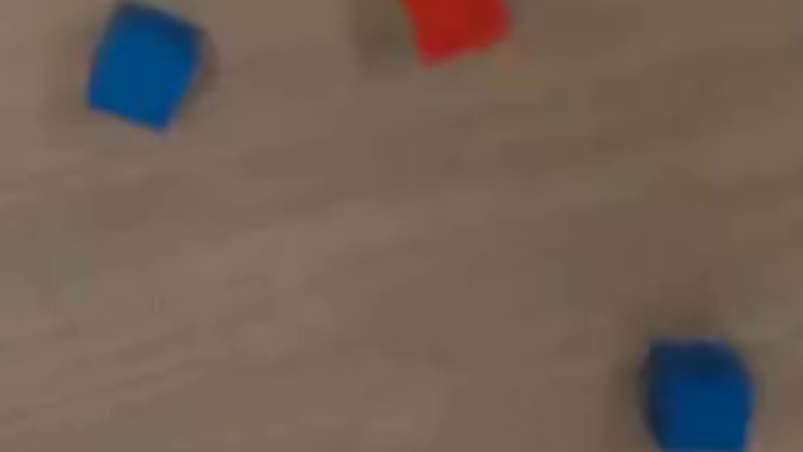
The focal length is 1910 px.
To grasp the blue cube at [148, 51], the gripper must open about 1.1 inches.
